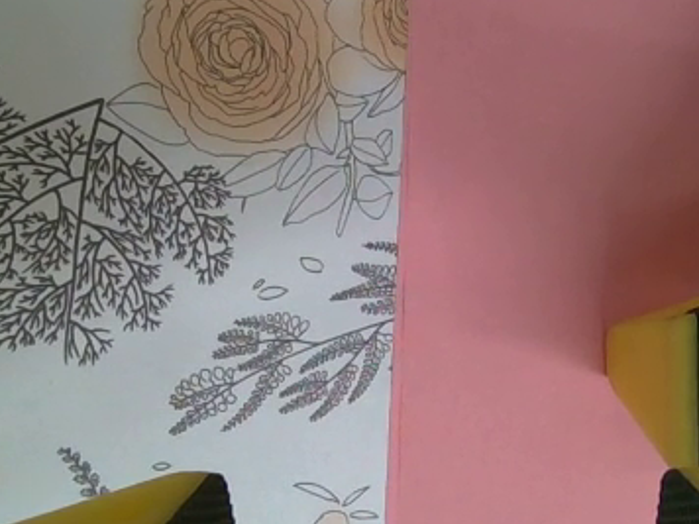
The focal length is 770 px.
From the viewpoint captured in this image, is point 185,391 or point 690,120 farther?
point 690,120

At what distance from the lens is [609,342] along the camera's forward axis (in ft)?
0.583

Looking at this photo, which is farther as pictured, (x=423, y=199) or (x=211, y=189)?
(x=423, y=199)

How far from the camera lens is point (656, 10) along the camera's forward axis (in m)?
0.188

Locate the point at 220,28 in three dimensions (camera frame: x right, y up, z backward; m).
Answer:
(-0.025, 0.046, -0.152)

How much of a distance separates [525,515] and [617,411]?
0.035m

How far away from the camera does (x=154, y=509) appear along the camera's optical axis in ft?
0.272

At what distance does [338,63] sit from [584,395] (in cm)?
10.1

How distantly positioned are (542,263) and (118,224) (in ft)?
0.318

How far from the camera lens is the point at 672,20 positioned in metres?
0.188

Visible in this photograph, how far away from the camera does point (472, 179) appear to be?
0.583 ft

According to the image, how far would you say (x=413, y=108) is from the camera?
17.3 cm

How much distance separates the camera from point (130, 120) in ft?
0.481

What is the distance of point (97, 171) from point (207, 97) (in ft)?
0.083

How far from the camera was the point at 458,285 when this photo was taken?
17.9cm

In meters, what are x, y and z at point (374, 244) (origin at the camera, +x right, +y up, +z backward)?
(0.006, 0.004, -0.171)

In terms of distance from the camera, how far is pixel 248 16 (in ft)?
0.507

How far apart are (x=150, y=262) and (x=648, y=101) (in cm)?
12.6

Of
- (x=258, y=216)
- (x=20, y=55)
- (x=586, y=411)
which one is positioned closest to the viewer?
(x=20, y=55)

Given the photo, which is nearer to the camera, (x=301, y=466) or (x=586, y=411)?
(x=301, y=466)

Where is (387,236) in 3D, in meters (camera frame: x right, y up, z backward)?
(0.009, 0.006, -0.172)

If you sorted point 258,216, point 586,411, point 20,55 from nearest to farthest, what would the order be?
point 20,55
point 258,216
point 586,411

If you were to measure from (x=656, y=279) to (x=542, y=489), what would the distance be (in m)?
0.060
